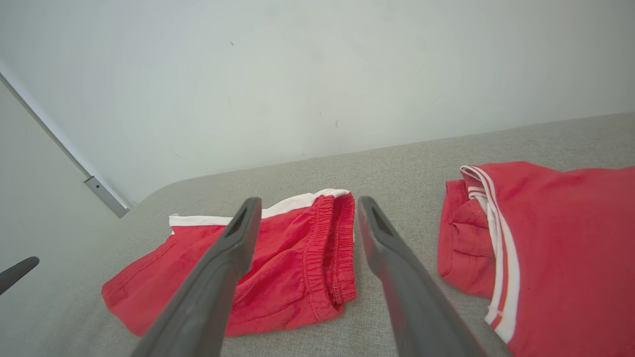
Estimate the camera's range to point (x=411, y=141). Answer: 55.9 centimetres
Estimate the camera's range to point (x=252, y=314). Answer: 21.8 centimetres
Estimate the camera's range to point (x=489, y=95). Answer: 46.0 centimetres
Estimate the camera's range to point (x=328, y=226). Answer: 22.9 centimetres
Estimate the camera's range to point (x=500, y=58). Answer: 42.2 centimetres
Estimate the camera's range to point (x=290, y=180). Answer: 41.7 centimetres
